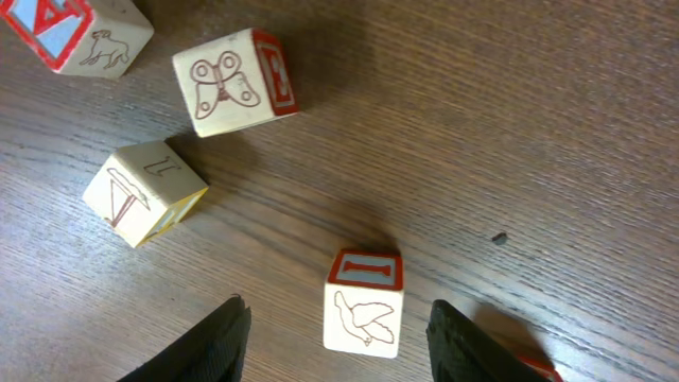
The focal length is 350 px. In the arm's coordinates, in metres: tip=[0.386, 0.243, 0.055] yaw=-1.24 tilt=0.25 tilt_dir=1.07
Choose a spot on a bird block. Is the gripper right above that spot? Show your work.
Bird block: at (364, 282)
Where the gripper would land: (360, 234)
Gap right in the image ≈ 0.005 m
Gap up in the image ≈ -0.008 m
Image right, in the arm's axes = (cos(yaw), sin(yaw)) = (cos(-1.24), sin(-1.24)) = (0.325, -0.946)
Image up, in the arm's axes = (-sin(yaw), cos(yaw)) = (0.946, 0.325)
Move = gap right × image right + gap up × image up = 0.005 × (0.325, -0.946) + (-0.008) × (0.946, 0.325) = (-0.006, -0.007) m
Goal = tip + move = (0.386, 0.243) + (-0.006, -0.007) = (0.380, 0.236) m
Length of the move = √((-0.006)² + (-0.007)²) = 0.009 m
Lined up (within 0.02 m)? 0.009 < 0.02, so yes
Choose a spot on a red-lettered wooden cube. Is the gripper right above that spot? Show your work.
Red-lettered wooden cube: at (229, 70)
Where the gripper would land: (360, 234)
Gap right in the image ≈ -0.041 m
Gap up in the image ≈ 0.068 m
Image right, in the arm's axes = (cos(yaw), sin(yaw)) = (cos(-1.24), sin(-1.24)) = (0.325, -0.946)
Image up, in the arm's axes = (-sin(yaw), cos(yaw)) = (0.946, 0.325)
Move = gap right × image right + gap up × image up = -0.041 × (0.325, -0.946) + 0.068 × (0.946, 0.325) = (0.051, 0.061) m
Goal = tip + move = (0.386, 0.243) + (0.051, 0.061) = (0.437, 0.304) m
Length of the move = √(0.051² + 0.061²) = 0.080 m
Lined up (within 0.02 m)? 0.080 ≥ 0.02, so no
